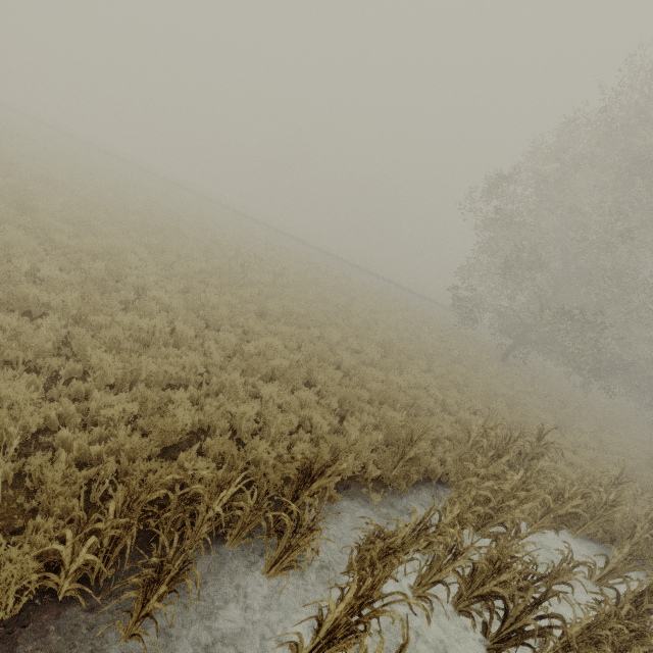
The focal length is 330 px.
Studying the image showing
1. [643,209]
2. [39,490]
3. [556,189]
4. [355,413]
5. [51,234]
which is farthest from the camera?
[556,189]

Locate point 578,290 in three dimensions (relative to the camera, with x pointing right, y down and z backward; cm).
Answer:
(1625, -234, -2109)

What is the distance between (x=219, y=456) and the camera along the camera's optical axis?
211 inches

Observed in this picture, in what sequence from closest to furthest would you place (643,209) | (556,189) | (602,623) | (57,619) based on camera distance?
(57,619) → (602,623) → (643,209) → (556,189)

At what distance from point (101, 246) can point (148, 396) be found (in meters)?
8.52

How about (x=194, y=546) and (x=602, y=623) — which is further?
(x=602, y=623)

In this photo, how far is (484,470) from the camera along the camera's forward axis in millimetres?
6082

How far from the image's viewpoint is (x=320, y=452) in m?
6.23

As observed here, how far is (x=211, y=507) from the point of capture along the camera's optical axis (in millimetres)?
3686

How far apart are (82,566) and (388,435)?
21.1ft

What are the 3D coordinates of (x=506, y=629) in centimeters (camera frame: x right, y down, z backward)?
(254, 426, -460)

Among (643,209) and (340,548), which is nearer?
(340,548)

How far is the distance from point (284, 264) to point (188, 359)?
15574 millimetres

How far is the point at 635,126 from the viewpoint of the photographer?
15008mm

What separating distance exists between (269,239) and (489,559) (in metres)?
28.5

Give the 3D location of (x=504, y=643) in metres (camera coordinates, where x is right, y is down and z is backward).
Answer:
(2.52, 4.48, -4.61)

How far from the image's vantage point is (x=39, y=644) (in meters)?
2.97

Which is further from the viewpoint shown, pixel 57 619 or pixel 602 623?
pixel 602 623

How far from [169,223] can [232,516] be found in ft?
56.3

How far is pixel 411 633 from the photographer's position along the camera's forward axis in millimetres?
4660

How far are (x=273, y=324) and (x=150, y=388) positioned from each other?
5640 mm

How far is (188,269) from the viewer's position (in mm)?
12156
